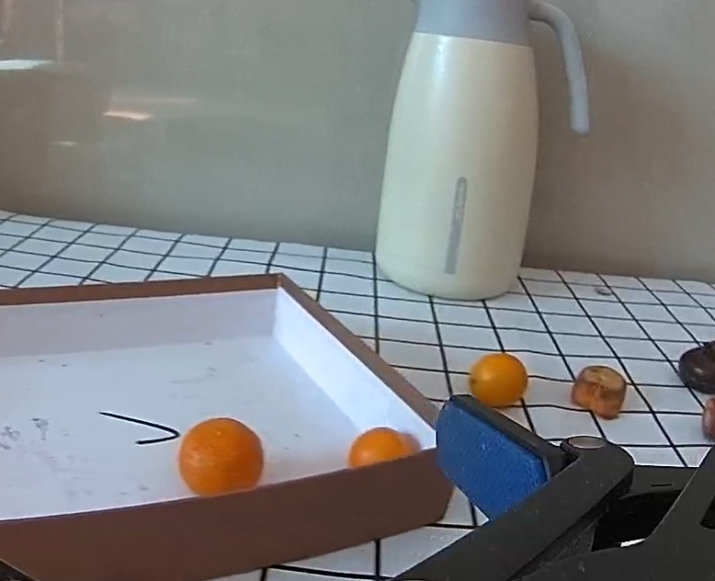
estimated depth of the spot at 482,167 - 55.3 centimetres
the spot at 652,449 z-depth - 39.5 centimetres
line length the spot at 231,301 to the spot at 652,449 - 29.5 centimetres
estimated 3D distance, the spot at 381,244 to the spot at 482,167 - 12.0 centimetres
